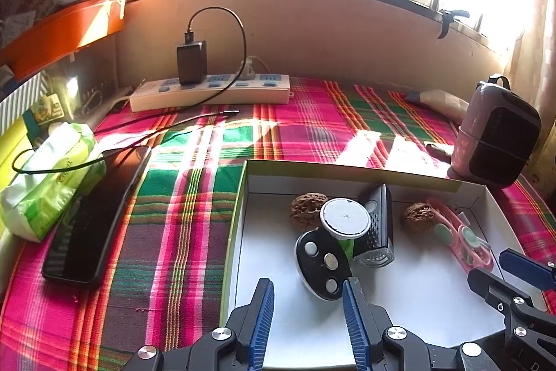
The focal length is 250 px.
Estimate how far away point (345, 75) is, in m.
0.465
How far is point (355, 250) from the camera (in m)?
0.172
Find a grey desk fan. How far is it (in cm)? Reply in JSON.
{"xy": [496, 135], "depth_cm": 22.3}
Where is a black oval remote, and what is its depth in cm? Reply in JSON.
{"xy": [322, 264], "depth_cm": 15.3}
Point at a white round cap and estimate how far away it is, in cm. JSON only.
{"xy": [345, 219], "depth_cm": 16.3}
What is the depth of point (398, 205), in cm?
22.5
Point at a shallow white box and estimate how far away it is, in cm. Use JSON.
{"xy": [423, 313], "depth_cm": 15.9}
